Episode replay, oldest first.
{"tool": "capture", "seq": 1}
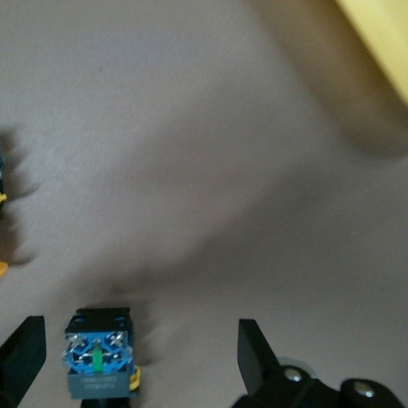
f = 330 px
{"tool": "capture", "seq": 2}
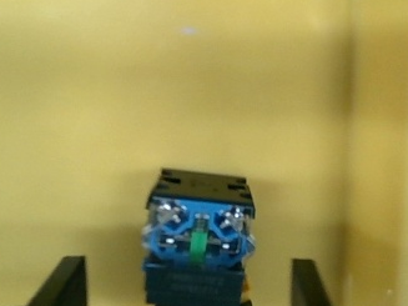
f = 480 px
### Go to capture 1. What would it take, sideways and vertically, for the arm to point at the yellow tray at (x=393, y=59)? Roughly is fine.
Right: 12 cm; up: 13 cm

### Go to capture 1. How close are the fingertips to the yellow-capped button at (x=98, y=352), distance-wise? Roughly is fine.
3 cm

